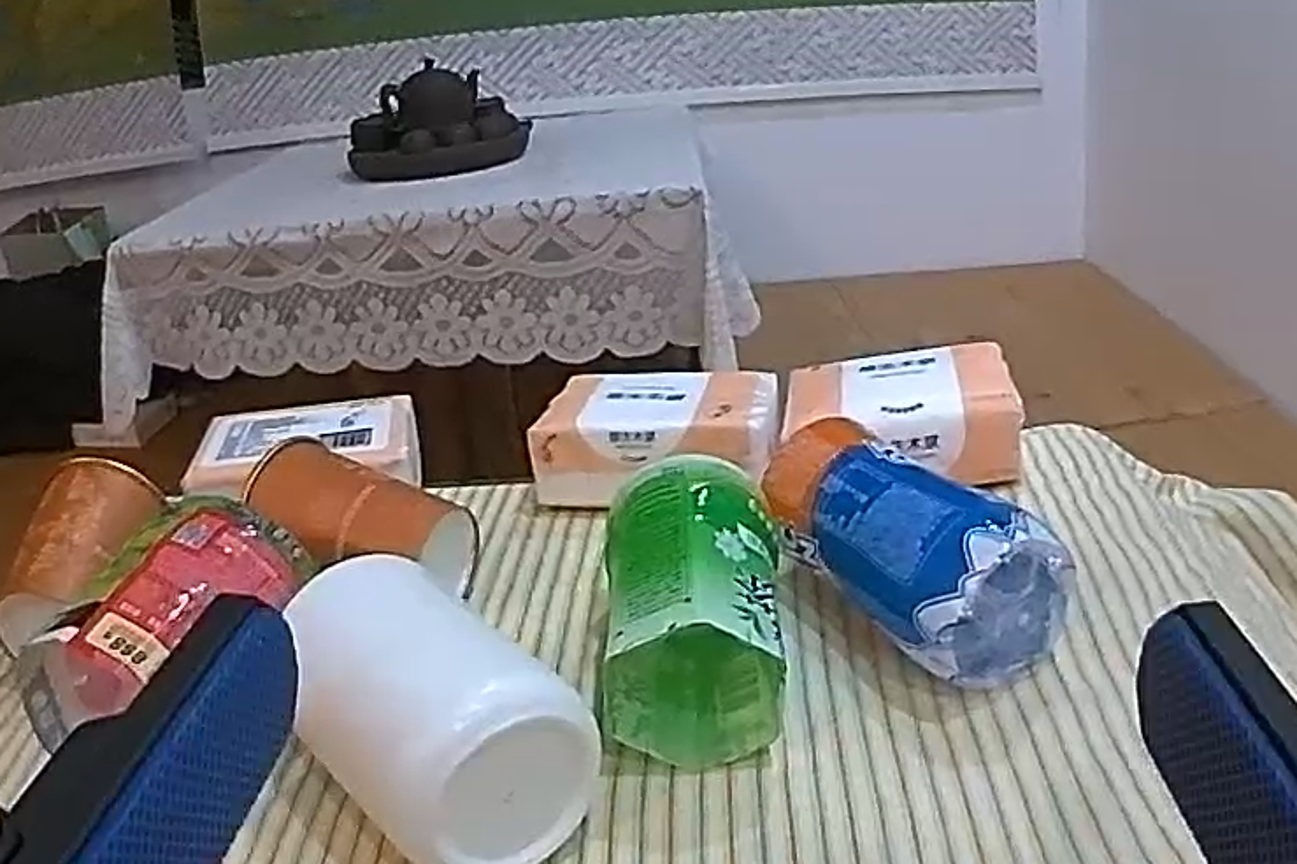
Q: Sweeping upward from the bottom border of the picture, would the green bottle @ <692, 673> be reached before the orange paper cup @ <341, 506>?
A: yes
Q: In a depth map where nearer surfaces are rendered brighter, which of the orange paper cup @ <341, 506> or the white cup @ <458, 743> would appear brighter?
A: the white cup
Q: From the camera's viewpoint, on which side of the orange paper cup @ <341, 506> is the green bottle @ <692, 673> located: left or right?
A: right
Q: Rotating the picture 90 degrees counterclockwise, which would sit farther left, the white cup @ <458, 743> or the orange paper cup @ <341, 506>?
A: the orange paper cup
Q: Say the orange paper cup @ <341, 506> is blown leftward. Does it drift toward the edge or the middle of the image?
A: the edge
